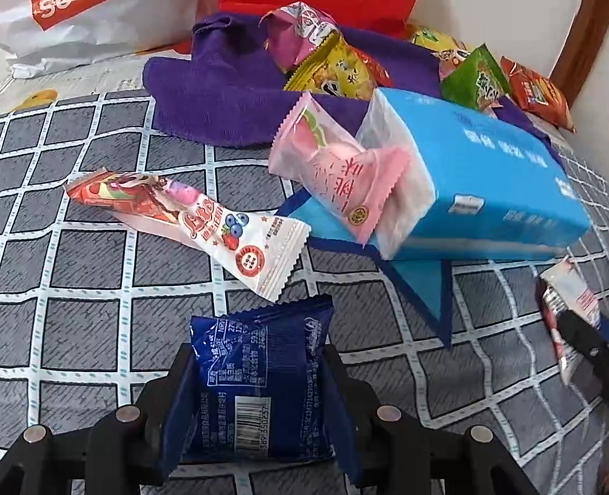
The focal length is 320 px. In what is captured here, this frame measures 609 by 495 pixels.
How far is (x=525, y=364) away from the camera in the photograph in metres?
0.146

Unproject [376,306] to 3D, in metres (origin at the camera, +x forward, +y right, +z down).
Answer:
(0.148, 0.034, 0.027)

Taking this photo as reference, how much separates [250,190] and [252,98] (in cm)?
5.4

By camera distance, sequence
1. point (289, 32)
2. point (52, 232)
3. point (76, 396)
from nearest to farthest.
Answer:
point (76, 396)
point (52, 232)
point (289, 32)

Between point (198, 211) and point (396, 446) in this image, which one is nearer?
point (396, 446)

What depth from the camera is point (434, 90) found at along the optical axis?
31.4 centimetres

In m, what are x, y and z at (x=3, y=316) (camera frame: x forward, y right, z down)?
(0.101, -0.143, 0.031)

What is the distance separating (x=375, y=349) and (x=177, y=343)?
0.085 meters

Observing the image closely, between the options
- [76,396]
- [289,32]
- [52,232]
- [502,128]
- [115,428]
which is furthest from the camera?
[289,32]

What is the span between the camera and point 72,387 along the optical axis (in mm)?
96

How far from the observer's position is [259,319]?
0.333 ft

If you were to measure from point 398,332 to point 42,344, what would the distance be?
162 mm

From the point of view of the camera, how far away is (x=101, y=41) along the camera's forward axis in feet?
0.790

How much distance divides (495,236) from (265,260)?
12.4cm

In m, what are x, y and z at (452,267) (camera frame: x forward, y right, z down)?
(0.173, 0.087, 0.010)

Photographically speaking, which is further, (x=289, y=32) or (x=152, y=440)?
(x=289, y=32)

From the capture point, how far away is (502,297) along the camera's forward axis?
0.169m

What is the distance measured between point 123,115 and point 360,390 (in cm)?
22.4

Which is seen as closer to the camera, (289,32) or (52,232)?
(52,232)

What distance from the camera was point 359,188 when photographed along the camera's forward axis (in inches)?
5.91

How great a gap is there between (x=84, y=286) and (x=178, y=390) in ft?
0.274

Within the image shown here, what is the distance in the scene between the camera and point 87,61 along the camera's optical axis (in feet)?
0.835

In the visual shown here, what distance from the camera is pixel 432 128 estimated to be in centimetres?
14.4
